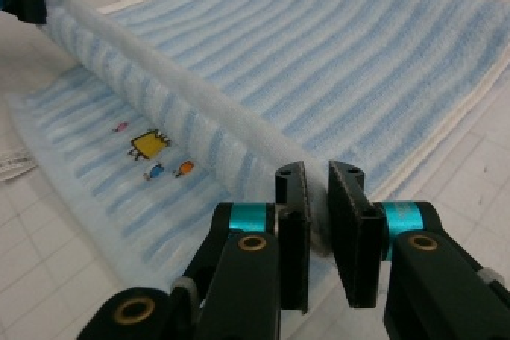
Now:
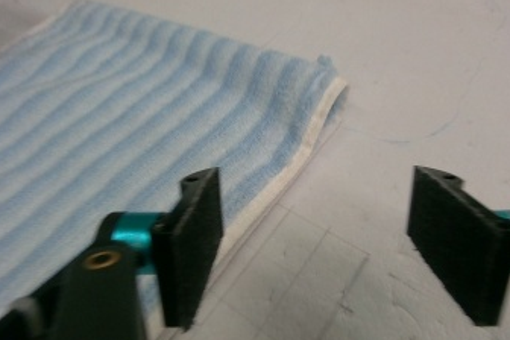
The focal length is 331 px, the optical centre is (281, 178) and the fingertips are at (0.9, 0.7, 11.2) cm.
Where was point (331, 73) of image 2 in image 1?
out of view
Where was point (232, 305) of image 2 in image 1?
[446, 204]
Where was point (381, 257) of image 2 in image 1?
out of view
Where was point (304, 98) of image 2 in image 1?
[499, 32]
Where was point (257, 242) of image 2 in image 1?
[457, 159]
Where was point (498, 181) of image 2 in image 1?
out of view
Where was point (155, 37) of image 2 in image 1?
out of view
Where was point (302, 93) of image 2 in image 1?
[498, 27]
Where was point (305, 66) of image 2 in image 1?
[503, 4]
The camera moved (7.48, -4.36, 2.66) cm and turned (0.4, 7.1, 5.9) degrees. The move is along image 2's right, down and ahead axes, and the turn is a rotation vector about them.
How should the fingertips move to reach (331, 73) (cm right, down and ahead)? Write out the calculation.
Match in image 1: out of view, so can't triangulate
Depth ≈ 17.7 cm
Right of the camera = (x - centre x) · depth / focal length = (331 - 281) · 17.7 / 331 = 2.7 cm
Down from the camera = (y - centre y) · depth / focal length = (73 - 178) · 17.7 / 331 = -5.6 cm
From the fingertips = (right, down, depth) - fingertips = (2.7, -5.6, 17.7) - (0.9, 0.7, 11.2) = (1.8, -6.3, 6.5) cm
If I closed now, would that point be between the fingertips? no
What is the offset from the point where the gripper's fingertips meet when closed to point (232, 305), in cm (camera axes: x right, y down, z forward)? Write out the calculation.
Match in image 1: (446, 204)
Lens distortion: small
Without the rotation = (446, 204) rotated by (-0.4, -7.1, -5.9) degrees = (399, 191)
Disparity in x = 399 - 232 = 167 px
Pixels from centre = 399 - 281 = 118 px
Depth = (focal length · move right - pixels from centre · move ahead) / disparity = (331 · 7.48 - 118 · 2.66) / 167 = (2475.88 - 313.88) / 167 = 2162 / 167 = 12.9 cm
Right of the camera = (x - centre x) · depth / focal length = (232 - 281) · 12.9 / 331 = -1.9 cm
Down from the camera = (y - centre y) · depth / focal length = (305 - 178) · 12.9 / 331 = 4.9 cm
From the fingertips = (right, down, depth) - fingertips = (-1.9, 4.9, 12.9) - (0.9, 0.7, 11.2) = (-2.8, 4.2, 1.7) cm
If I closed now, would that point be between the fingertips? no
